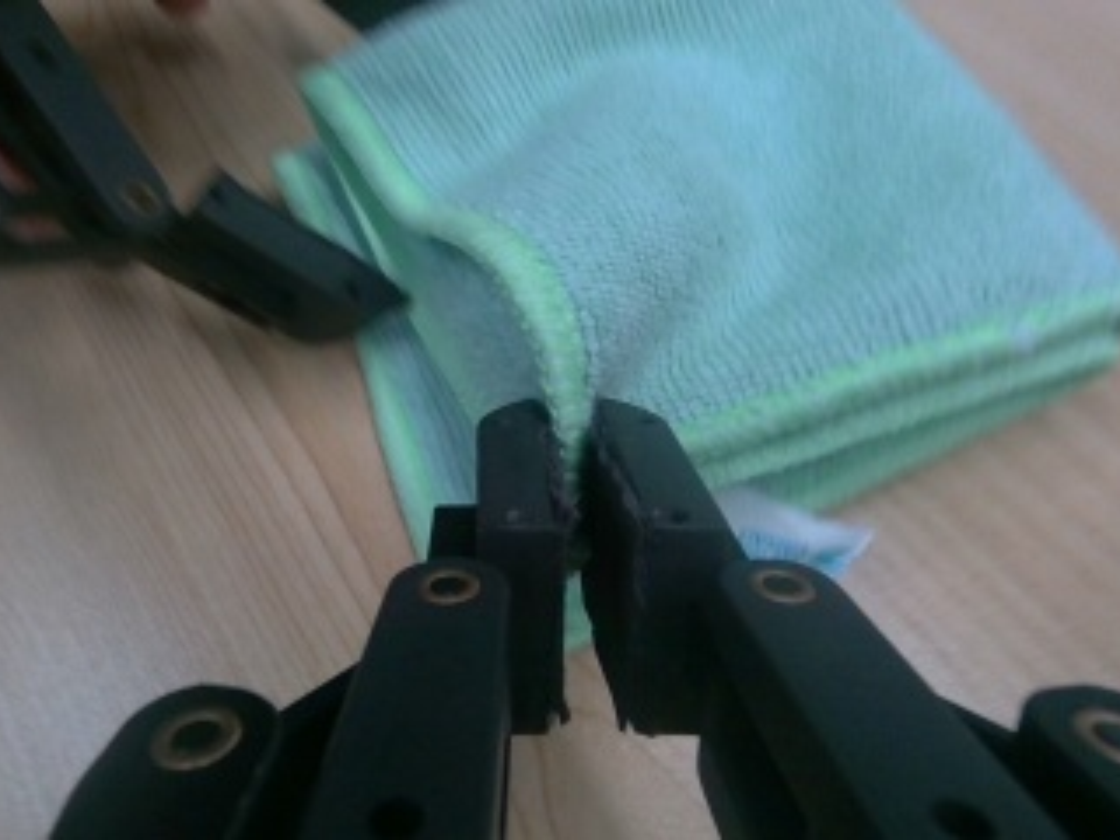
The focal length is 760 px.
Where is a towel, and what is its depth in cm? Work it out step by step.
Pixel: (705, 204)
Endpoints: (397, 276), (1087, 211)
Size in the image = sqrt((1087 - 397)^2 + (276 - 211)^2) = 693 px
Physical size ≈ 11.5 cm
Distance = focal length * physical size / size in the image = 760 * 11.5 / 693 = 12.6 cm
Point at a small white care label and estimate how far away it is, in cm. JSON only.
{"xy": [782, 533], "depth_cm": 11.2}
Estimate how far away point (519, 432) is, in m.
0.090
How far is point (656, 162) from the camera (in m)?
0.133
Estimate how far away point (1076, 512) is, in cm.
13.1
